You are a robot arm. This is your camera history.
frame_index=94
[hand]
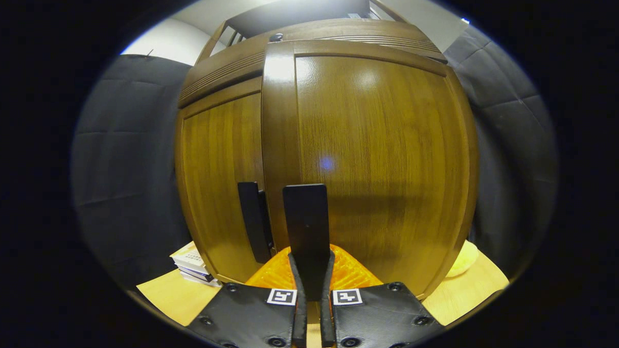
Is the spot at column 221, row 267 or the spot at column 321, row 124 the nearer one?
the spot at column 321, row 124
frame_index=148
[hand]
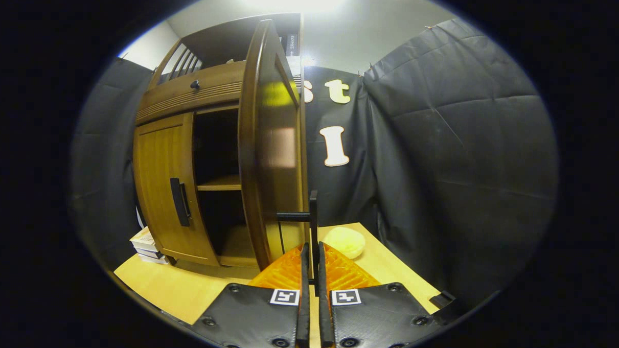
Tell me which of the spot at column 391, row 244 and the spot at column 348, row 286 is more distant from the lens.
the spot at column 391, row 244
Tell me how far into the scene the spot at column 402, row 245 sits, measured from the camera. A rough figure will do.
approx. 78 centimetres
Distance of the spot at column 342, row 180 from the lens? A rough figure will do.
approx. 110 centimetres
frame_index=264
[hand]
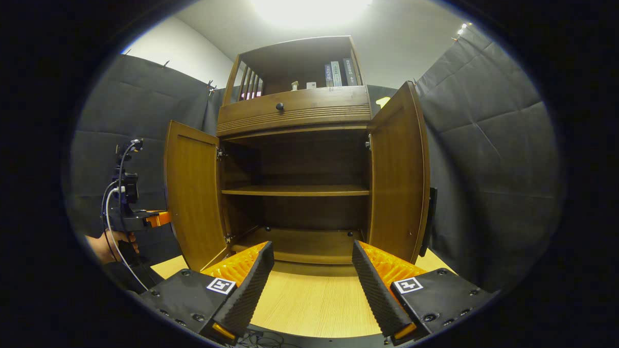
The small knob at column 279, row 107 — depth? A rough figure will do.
approx. 47 centimetres
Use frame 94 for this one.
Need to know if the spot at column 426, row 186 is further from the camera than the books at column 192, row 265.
no
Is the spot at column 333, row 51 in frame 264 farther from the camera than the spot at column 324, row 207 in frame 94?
yes
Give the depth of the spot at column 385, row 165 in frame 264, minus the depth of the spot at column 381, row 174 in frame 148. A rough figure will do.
-59 centimetres
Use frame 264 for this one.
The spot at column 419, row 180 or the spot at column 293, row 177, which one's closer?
the spot at column 419, row 180
